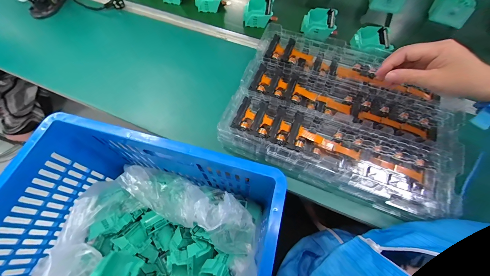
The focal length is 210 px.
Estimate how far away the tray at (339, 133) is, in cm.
40.7
